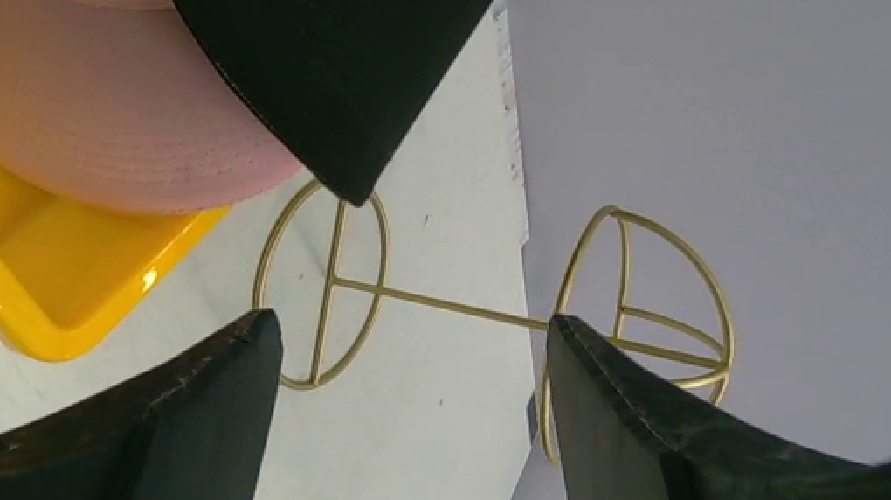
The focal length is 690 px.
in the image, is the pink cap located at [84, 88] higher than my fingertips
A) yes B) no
A
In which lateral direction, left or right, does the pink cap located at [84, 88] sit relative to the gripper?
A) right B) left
B
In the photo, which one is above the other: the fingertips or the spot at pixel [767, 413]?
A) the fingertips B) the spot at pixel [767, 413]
A
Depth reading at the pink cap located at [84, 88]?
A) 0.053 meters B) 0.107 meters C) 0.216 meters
C
